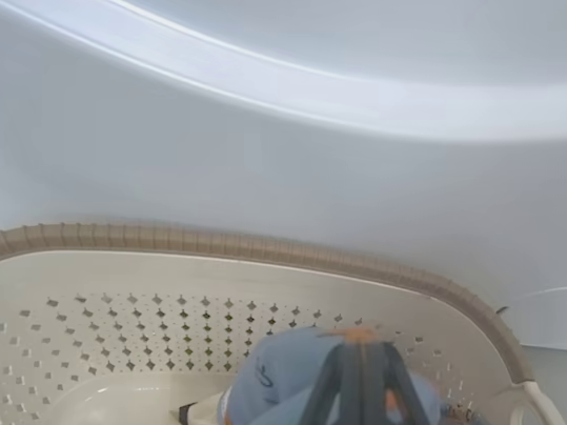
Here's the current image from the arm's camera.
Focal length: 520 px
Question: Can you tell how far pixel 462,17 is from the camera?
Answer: 16.9 cm.

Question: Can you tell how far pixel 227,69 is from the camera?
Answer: 18.8 cm.

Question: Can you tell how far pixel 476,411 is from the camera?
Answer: 24.2 cm.

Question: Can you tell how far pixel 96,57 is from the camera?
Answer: 17.9 cm.

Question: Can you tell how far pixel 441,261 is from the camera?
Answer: 27.6 cm.

